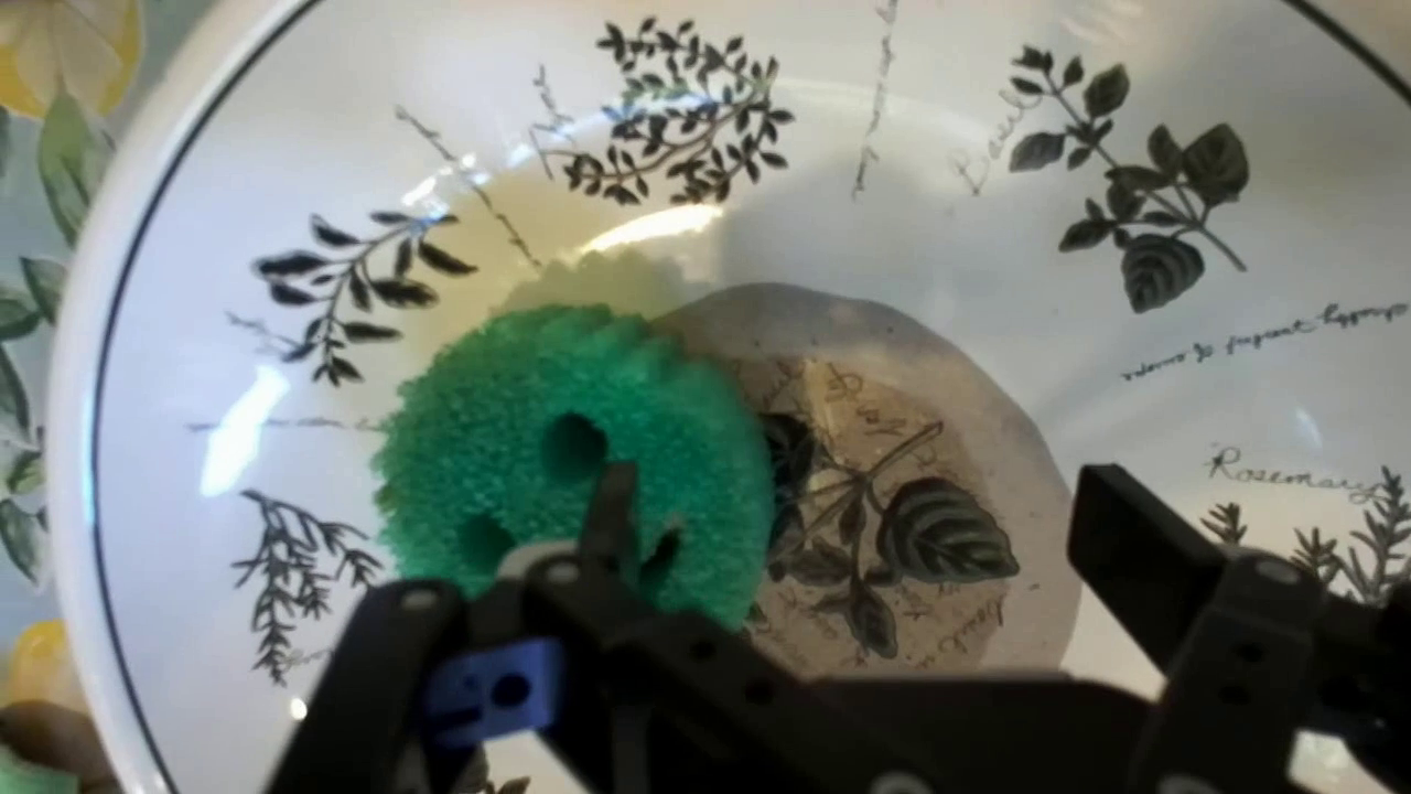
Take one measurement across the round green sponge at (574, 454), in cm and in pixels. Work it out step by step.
Actual size ≈ 9.1 cm
Edge pixels: (383, 429), (773, 481)
Size in the image = √((773 - 383)² + (481 - 429)²) = 393 px
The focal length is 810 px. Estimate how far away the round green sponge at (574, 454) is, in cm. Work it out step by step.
Distance = focal length × actual size / size in the image = 810 × 9.1 / 393 = 18.8 cm
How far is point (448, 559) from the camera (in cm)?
18.3
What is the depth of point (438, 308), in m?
0.216
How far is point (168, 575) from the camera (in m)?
0.211
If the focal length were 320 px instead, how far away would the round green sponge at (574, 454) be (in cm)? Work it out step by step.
Distance = focal length × actual size / size in the image = 320 × 9.1 / 393 = 7.4 cm
